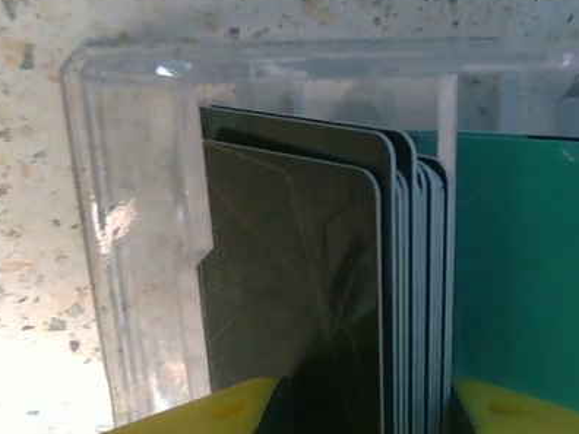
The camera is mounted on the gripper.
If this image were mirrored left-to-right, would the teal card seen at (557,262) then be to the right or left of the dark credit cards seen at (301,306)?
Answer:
left
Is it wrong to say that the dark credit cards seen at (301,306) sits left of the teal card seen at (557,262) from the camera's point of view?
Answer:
no
